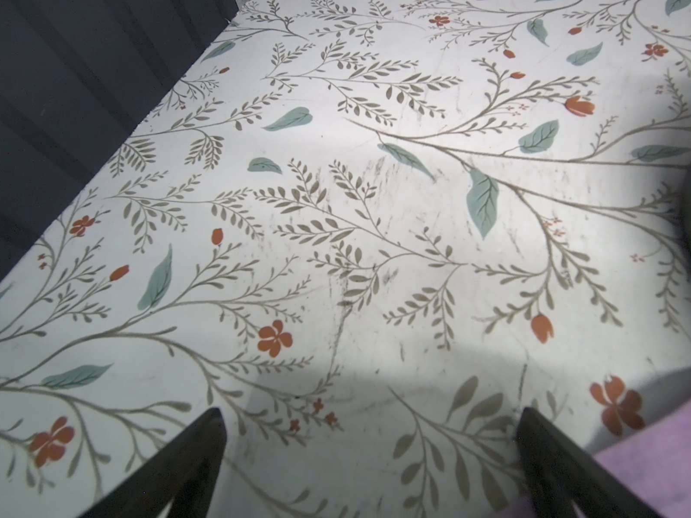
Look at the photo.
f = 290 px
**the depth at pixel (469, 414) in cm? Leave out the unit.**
9.8

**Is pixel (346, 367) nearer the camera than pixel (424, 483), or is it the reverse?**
pixel (424, 483)

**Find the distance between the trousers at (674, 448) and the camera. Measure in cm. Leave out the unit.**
8.2

